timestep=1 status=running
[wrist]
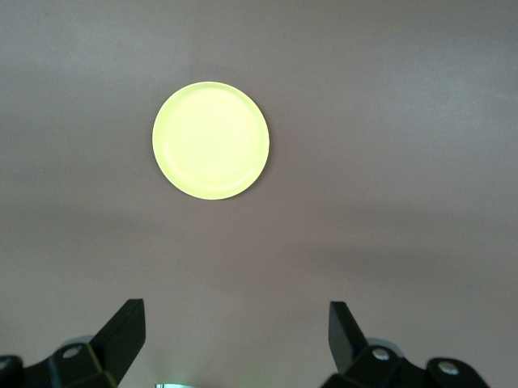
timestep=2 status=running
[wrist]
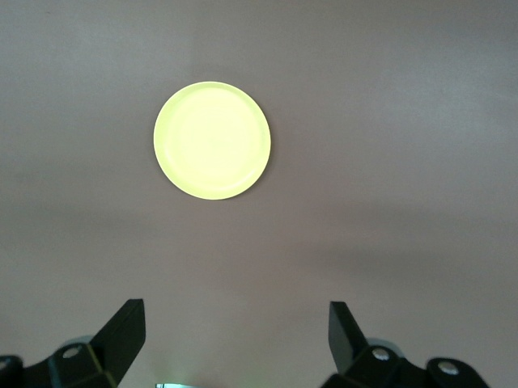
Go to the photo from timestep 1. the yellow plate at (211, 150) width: 19 cm
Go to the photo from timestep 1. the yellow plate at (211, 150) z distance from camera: 51 cm
